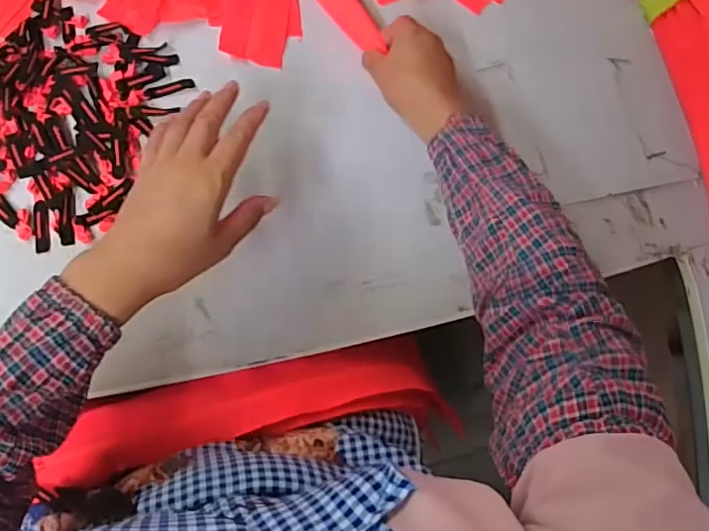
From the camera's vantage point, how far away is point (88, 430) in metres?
0.47

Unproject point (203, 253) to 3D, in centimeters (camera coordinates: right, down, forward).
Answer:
(-9.8, -0.8, 38.7)

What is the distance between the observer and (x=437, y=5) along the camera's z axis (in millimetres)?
613

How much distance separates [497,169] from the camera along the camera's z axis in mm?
439

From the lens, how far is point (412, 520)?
24.3cm

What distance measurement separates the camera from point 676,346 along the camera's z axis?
0.68 metres

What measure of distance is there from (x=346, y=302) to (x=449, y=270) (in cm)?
10.1

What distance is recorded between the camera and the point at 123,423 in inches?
18.87

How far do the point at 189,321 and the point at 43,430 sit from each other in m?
0.18

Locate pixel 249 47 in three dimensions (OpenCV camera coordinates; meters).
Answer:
(-0.092, -0.208, 0.550)

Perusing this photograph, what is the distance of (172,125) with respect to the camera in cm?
40.7

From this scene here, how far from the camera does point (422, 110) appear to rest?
47.8 cm

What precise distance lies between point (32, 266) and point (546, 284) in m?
0.41

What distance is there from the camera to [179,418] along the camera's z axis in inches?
19.53

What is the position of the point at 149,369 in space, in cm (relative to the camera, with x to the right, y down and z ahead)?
(-16.8, 8.7, 48.1)
